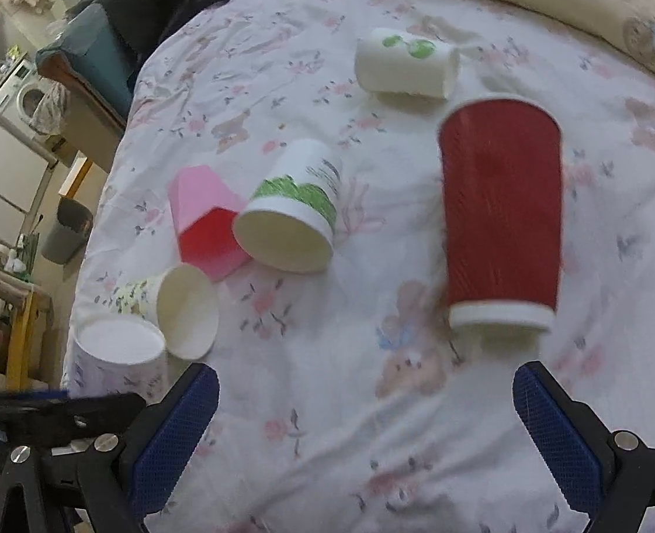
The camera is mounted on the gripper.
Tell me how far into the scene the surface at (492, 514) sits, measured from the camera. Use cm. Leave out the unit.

14.1

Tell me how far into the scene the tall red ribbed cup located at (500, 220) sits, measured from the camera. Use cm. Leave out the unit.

16.7

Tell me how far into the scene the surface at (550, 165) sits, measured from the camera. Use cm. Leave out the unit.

16.7

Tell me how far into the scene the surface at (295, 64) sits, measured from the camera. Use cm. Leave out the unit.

40.2

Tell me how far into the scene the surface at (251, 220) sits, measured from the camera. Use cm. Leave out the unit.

22.9

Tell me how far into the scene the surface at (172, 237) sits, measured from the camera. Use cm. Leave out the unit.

34.2

